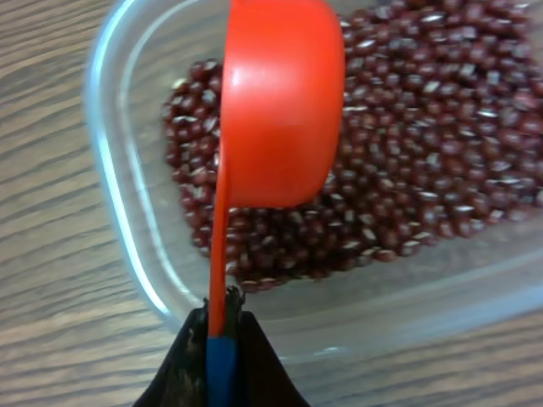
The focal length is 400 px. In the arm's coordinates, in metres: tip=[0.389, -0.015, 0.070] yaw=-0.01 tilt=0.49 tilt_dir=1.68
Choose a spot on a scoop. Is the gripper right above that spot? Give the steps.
Scoop: pixel (282, 71)
Spot straight below the gripper: (240, 293)
Gap right in the image: about 0.011 m
Gap up in the image: about 0.061 m
Image right, in the arm's axes = (cos(yaw), sin(yaw)) = (cos(-0.01), sin(-0.01)) = (1.000, -0.010)
Image up, in the arm's axes = (-sin(yaw), cos(yaw)) = (0.010, 1.000)
Move = gap right * image right + gap up * image up = 0.011 * (1.000, -0.010) + 0.061 * (0.010, 1.000) = (0.012, 0.061) m
New position = tip + move = (0.389, -0.015) + (0.012, 0.061) = (0.401, 0.046) m
Distance to move = sqrt(0.012^2 + 0.061^2) = 0.062 m
Lined up (within 0.02 m)? 0.062 >= 0.02, so no
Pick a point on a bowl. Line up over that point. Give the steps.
Bowl: pixel (383, 307)
Spot straight below the gripper: (240, 293)
Gap right in the image: about 0.059 m
Gap up in the image: about -0.012 m
Image right, in the arm's axes = (cos(yaw), sin(yaw)) = (cos(-0.01), sin(-0.01)) = (1.000, -0.010)
Image up, in the arm's axes = (-sin(yaw), cos(yaw)) = (0.010, 1.000)
Move = gap right * image right + gap up * image up = 0.059 * (1.000, -0.010) + (-0.012) * (0.010, 1.000) = (0.059, -0.013) m
New position = tip + move = (0.389, -0.015) + (0.059, -0.013) = (0.448, -0.028) m
Distance to move = sqrt(0.059^2 + (-0.013)^2) = 0.060 m
Lined up before the move (within 0.02 m)? 0.060 >= 0.02, so no
